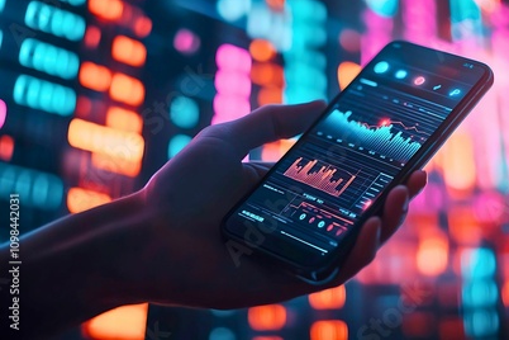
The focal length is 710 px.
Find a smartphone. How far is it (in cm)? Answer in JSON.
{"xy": [356, 157], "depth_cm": 37.5}
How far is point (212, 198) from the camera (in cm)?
37.3
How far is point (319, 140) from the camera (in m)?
0.388
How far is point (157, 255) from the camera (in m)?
0.360
